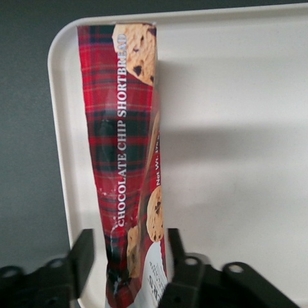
Q: What's the spatial distance between the point at (83, 282) and the tray at (247, 160)?
(A) 323 mm
(B) 142 mm
(C) 214 mm
(D) 94 mm
A: (B)
Q: Give me the depth of the tray at (247, 160).
(A) 391 mm
(B) 195 mm
A: (B)
Q: please estimate depth for the box at (125, 154)
(A) 101 mm
(B) 147 mm
A: (A)
Q: i need the depth for the point at (102, 68)
(A) 94 mm
(B) 206 mm
A: (A)
Q: Nearer to camera: the point at (158, 173), or the point at (275, 158)?
(A) the point at (158, 173)
(B) the point at (275, 158)
A: (A)
Q: How far off is the point at (207, 240) from whoever took this picture?
(A) 435 mm
(B) 203 mm
(C) 139 mm
(D) 297 mm
A: (B)
Q: Which is nearer to us in this shot, the point at (83, 282) or the point at (61, 239)?
(A) the point at (83, 282)
(B) the point at (61, 239)
A: (A)
Q: Say the depth of the point at (210, 214).
(A) 409 mm
(B) 200 mm
(C) 48 mm
(D) 98 mm
A: (B)
